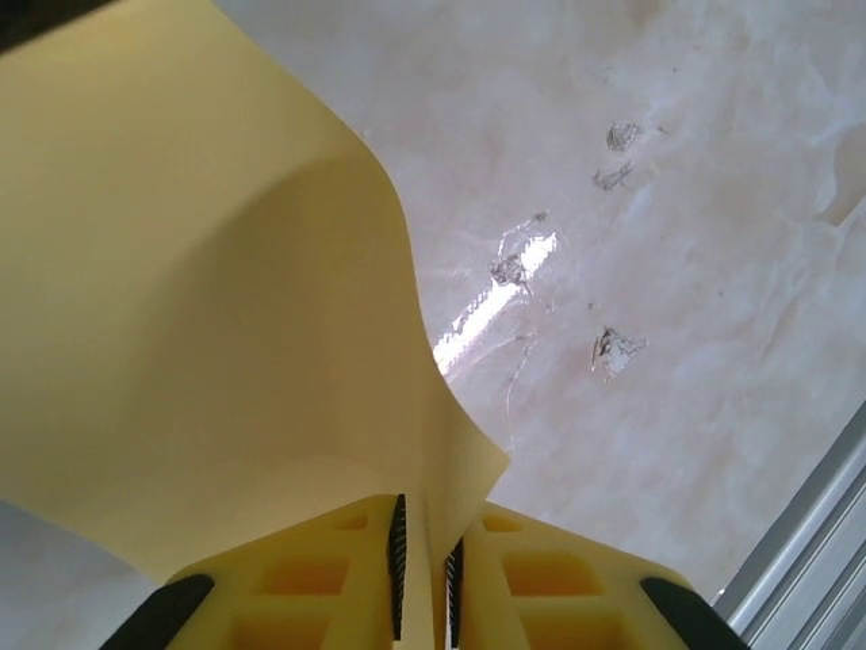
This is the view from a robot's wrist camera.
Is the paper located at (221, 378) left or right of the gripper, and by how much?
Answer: 4 centimetres left, more or less.
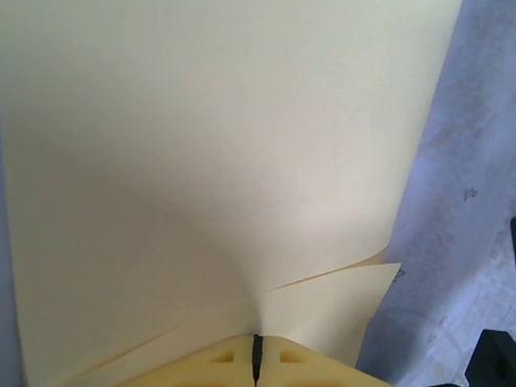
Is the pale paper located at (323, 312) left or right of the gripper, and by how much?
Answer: 2 centimetres right, more or less.
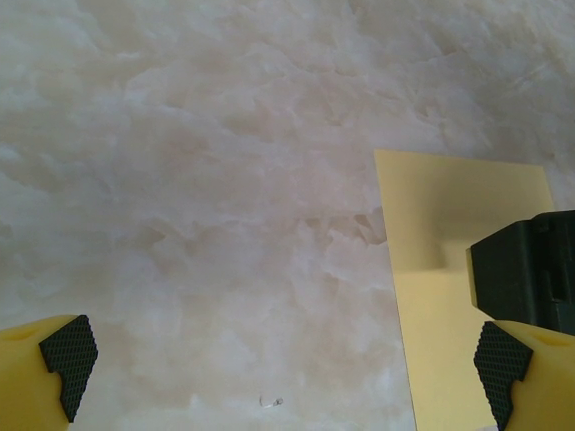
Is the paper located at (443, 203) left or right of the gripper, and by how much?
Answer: 12 centimetres right, more or less.
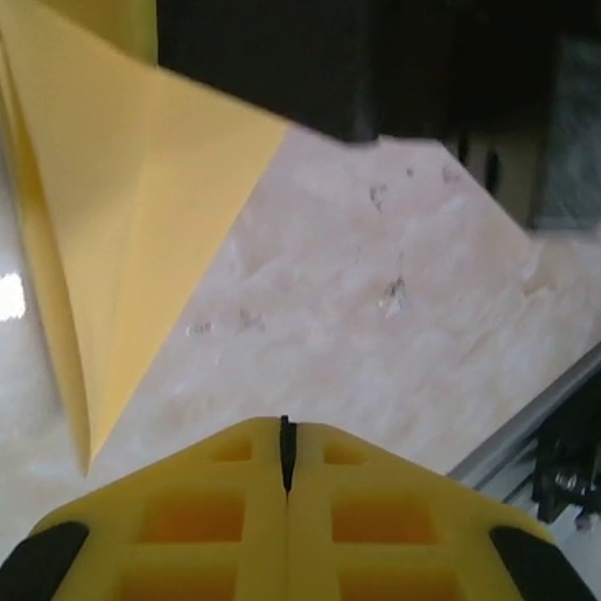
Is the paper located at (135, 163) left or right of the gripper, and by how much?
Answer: 3 centimetres left, more or less.
